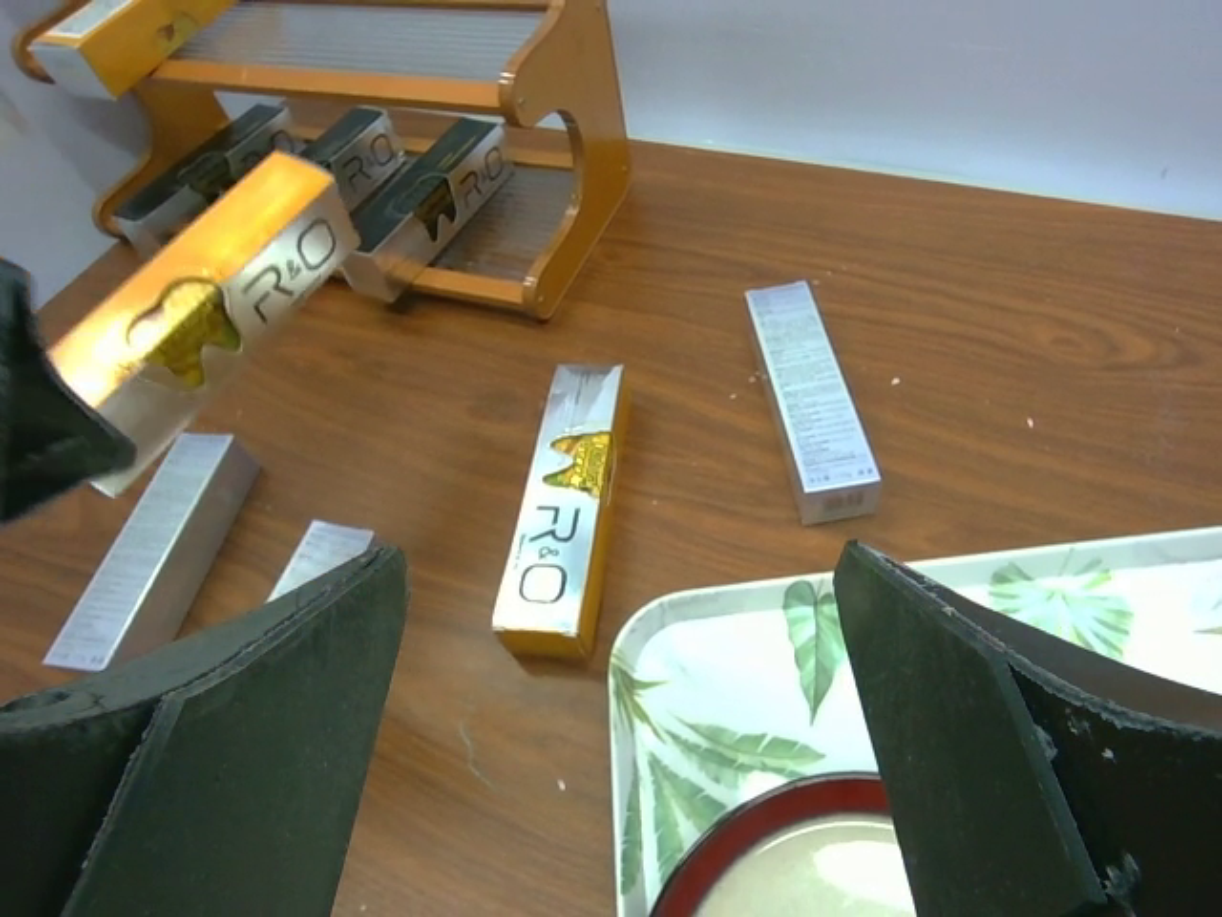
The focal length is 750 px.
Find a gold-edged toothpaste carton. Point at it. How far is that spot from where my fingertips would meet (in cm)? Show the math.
Where the fingertips would meet: at (619, 561), depth: about 14.9 cm
Gold-edged toothpaste carton: at (545, 616), depth: about 39.6 cm
Forward = object depth - fingertip depth = 39.6 - 14.9 = 24.7 cm
Right of the fingertips: about -4.1 cm
Down from the fingertips: about 5.9 cm
Straight-line distance = sqrt(forward^2 + right^2 + down^2) = sqrt(24.7^2 + (-4.1)^2 + 5.9^2) = 25.7 cm
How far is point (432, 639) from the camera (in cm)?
44.2
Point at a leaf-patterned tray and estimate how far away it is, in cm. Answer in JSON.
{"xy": [732, 679], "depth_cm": 39.8}
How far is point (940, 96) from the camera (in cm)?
59.0
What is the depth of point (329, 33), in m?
0.58
